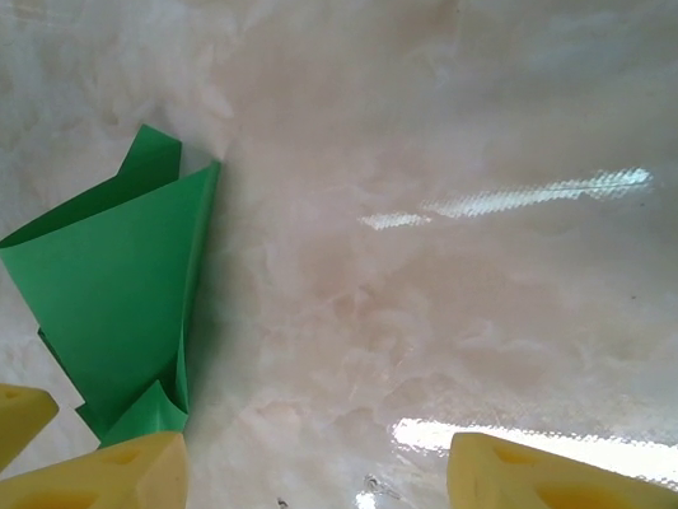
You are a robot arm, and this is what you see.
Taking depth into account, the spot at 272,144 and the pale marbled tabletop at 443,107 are 6.1 cm apart.
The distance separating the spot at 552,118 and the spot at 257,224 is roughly 10.3 cm.
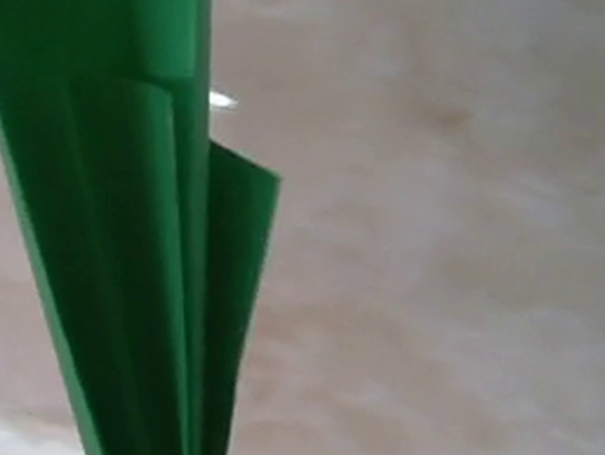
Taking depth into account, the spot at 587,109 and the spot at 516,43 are 3.0 cm apart.
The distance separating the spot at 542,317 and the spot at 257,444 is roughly 9.1 cm.
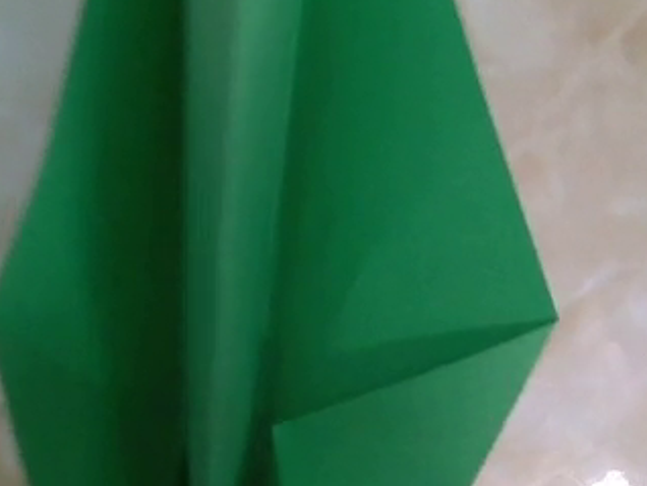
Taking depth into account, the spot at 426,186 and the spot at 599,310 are 5.5 cm apart.
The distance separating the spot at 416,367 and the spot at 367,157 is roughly 3.2 cm.
